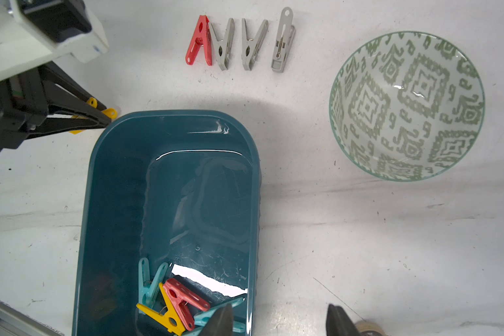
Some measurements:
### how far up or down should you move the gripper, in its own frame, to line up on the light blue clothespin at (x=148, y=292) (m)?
0.115 m down

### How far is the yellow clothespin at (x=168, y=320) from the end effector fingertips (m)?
0.206 m

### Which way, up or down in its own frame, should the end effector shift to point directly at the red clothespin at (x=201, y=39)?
up

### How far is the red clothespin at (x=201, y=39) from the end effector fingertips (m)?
0.300 m

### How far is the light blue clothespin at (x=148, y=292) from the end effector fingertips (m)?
0.219 m

